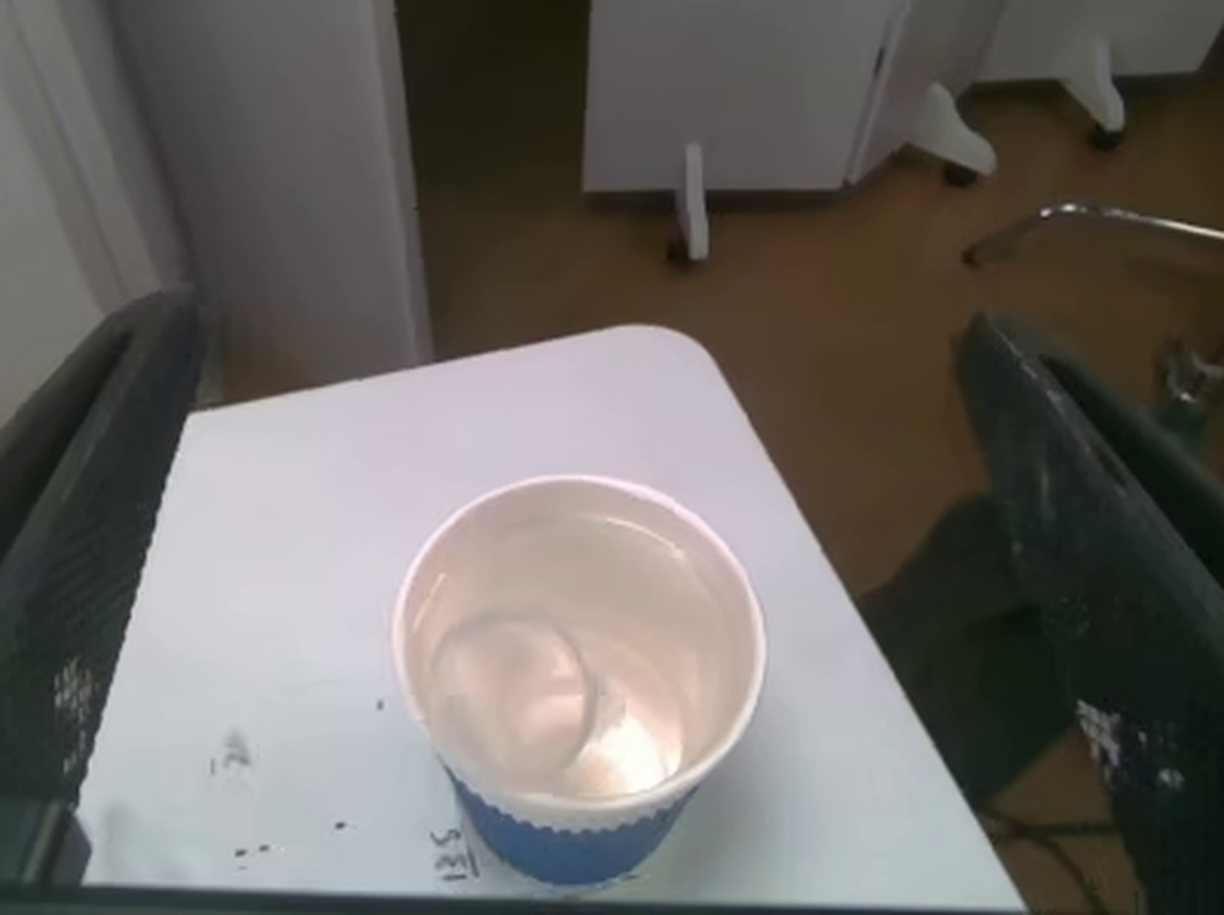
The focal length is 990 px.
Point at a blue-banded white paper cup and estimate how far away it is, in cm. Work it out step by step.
Pixel: (581, 645)
Endpoints: (437, 746), (747, 583)
Apparent size = sqrt((747 - 437)^2 + (746 - 583)^2) = 350 px
Physical size ≈ 7.2 cm
Depth = focal length * physical size / apparent size = 990 * 7.2 / 350 = 20.4 cm
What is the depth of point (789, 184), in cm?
144.9
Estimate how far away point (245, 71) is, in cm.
92.3
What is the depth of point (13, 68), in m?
0.716
